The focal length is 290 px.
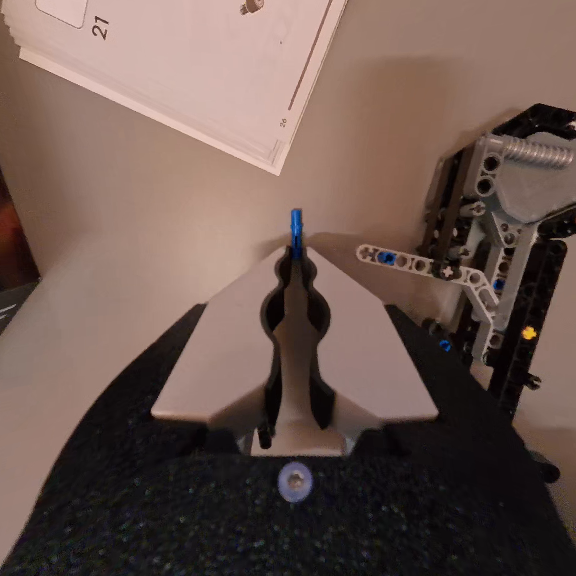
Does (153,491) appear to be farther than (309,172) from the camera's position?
No

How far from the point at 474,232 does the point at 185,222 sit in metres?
0.146

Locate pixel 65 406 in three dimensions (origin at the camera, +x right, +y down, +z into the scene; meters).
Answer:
(-0.137, 0.073, 0.188)

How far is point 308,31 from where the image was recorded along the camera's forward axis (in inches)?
4.85

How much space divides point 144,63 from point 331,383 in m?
0.157

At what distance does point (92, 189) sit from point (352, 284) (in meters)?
0.138

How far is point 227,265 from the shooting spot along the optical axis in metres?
0.157

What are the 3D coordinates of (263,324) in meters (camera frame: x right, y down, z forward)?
(-0.007, 0.011, 0.090)

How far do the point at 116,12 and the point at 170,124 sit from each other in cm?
4.7

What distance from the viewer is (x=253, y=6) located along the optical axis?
12.2cm

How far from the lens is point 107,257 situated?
159 millimetres

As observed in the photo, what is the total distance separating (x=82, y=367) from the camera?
0.588 feet

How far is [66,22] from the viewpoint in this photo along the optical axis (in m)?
0.128

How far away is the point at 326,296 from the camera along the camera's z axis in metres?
0.101

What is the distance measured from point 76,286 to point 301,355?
0.130 m

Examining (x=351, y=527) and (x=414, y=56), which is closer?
(x=351, y=527)

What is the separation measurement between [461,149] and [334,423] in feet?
0.398

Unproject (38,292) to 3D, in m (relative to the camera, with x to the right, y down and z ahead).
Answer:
(-0.137, 0.003, 0.166)

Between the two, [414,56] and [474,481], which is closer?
[474,481]

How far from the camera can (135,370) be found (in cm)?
7.6

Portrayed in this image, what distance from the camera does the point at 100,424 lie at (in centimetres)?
6.4
